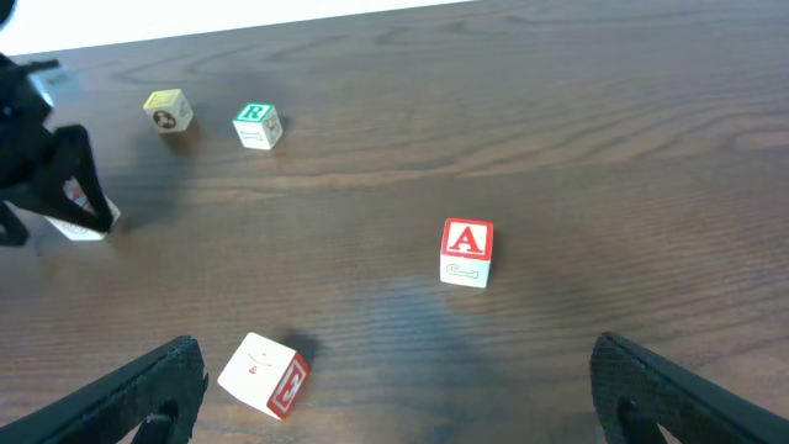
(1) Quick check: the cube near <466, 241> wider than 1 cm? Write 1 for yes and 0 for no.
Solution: 1
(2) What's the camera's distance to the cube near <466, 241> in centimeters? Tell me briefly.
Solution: Looks like 24.3 cm.
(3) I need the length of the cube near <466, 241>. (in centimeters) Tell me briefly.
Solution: 4.0 cm.
